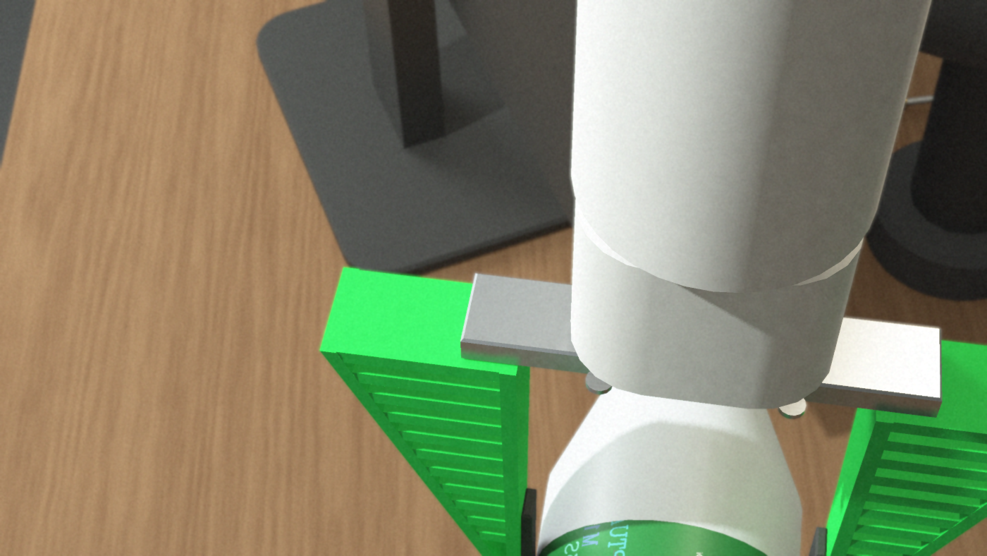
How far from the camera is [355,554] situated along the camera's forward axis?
2.502 ft

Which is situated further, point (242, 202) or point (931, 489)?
point (242, 202)

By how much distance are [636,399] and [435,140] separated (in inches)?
21.78

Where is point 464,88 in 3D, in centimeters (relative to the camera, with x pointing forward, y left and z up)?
(93.8, 1.7, 11.0)

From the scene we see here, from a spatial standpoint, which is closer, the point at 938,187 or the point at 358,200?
the point at 938,187

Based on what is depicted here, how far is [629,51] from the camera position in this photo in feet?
0.714

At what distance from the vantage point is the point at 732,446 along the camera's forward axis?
359mm

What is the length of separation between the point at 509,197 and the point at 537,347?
595 millimetres

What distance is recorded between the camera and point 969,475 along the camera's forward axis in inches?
11.77

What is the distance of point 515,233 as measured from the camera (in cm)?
86.9

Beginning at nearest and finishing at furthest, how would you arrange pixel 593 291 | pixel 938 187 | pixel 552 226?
pixel 593 291
pixel 938 187
pixel 552 226

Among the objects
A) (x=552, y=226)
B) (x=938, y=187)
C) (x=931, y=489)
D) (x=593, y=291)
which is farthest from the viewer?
(x=552, y=226)

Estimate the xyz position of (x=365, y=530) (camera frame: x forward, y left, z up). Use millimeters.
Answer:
(770, 61, -120)

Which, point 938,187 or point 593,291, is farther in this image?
point 938,187

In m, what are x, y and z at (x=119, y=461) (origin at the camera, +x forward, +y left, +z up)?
(0.799, 0.185, -0.091)

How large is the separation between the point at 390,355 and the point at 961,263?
22.77 inches

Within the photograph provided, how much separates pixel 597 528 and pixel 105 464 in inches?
19.63

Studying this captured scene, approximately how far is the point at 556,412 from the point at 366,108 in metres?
0.230

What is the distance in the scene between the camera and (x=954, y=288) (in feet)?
2.724

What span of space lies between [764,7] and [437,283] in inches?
4.82

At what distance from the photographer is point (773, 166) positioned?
22.3cm

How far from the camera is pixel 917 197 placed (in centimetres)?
83.2

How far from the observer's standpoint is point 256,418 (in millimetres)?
812
